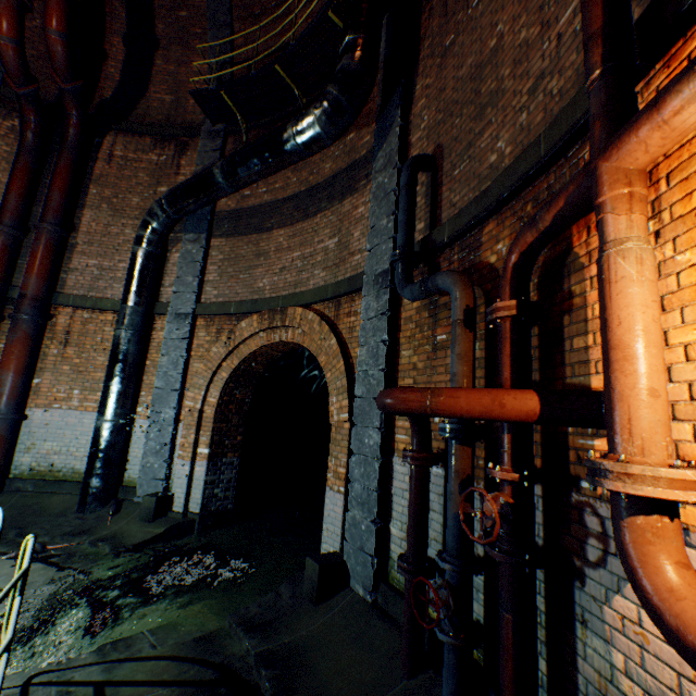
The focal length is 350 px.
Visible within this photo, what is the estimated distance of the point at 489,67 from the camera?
387 centimetres

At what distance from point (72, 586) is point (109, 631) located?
3.49 ft

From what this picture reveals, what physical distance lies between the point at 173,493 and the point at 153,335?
3674mm

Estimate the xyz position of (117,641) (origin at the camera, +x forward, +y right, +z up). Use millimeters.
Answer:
(3906, -2582, -3290)

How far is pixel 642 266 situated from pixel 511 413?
103 cm

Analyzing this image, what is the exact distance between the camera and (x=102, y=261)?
344 inches

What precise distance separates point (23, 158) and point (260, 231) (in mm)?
5778

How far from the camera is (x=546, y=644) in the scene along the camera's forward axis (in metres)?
2.29

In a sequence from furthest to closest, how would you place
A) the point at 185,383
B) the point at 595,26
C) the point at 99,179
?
the point at 99,179 → the point at 185,383 → the point at 595,26

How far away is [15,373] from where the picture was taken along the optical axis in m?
7.42

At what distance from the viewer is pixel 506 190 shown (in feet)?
10.3

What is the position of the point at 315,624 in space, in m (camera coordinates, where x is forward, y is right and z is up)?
(4.05, -0.37, -3.22)

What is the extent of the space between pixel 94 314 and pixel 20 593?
6.84 meters

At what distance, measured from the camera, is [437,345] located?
13.3ft

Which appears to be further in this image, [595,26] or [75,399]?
[75,399]

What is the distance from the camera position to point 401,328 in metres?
4.77

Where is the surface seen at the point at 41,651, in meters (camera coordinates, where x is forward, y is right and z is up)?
(4.11, -3.62, -3.59)

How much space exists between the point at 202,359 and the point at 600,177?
7.87 m

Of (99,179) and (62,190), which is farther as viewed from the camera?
(99,179)

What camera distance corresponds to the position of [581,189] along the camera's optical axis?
6.14 ft

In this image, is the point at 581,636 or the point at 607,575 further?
the point at 581,636

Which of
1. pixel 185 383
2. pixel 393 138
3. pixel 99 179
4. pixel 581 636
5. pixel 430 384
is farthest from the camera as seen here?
pixel 99 179

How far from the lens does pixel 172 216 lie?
805cm
